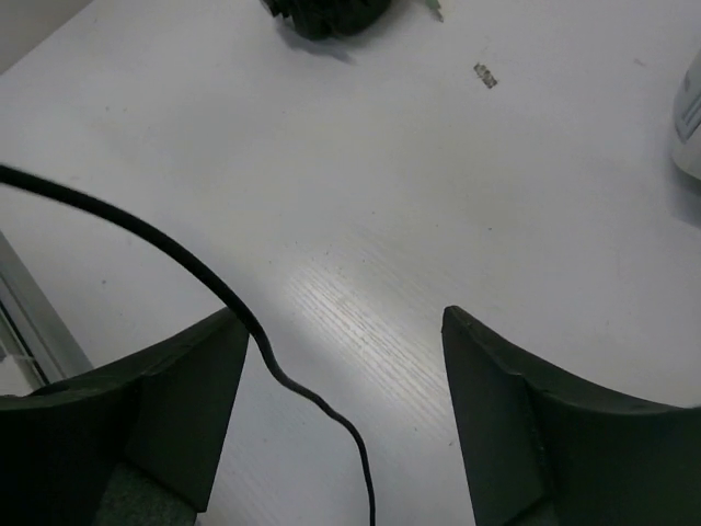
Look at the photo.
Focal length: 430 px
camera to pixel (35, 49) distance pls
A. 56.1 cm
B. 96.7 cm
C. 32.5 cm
A. 56.1 cm
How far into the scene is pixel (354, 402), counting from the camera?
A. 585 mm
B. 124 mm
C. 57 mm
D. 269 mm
D. 269 mm
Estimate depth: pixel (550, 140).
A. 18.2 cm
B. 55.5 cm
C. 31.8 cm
C. 31.8 cm
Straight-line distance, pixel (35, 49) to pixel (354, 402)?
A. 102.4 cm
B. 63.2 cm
B. 63.2 cm
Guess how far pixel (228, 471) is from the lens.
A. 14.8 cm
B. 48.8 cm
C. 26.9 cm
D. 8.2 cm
C. 26.9 cm
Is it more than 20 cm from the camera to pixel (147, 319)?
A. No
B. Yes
B. Yes
